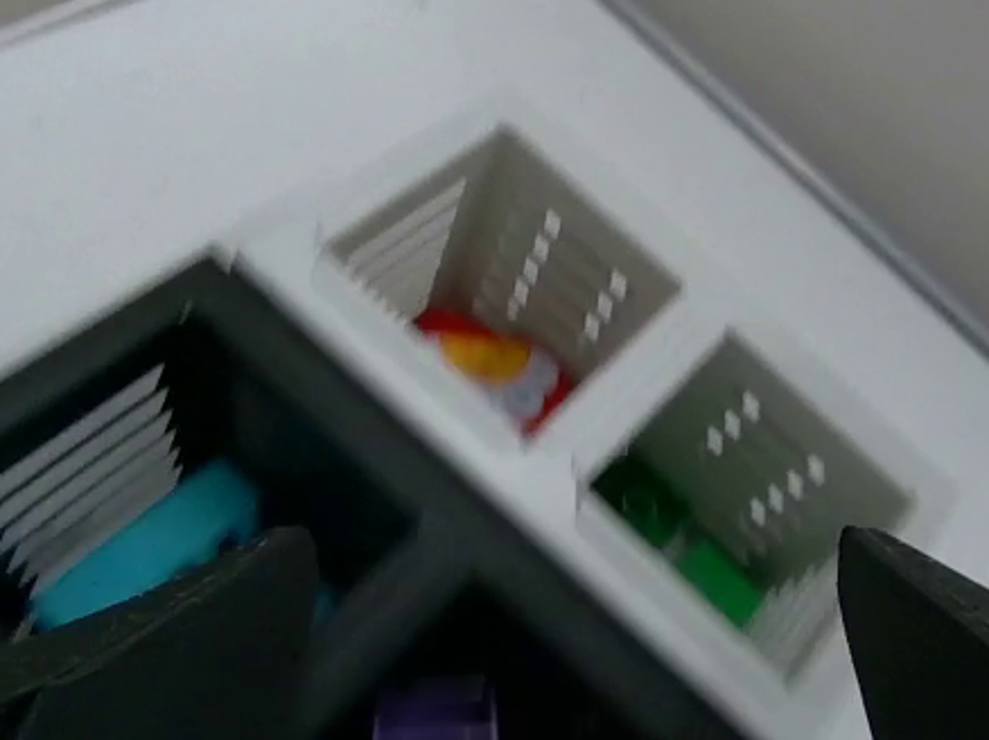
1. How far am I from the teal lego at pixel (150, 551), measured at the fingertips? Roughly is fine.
about 16 cm
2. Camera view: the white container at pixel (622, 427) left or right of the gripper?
right
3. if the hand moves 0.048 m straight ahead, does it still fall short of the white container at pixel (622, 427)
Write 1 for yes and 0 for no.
1
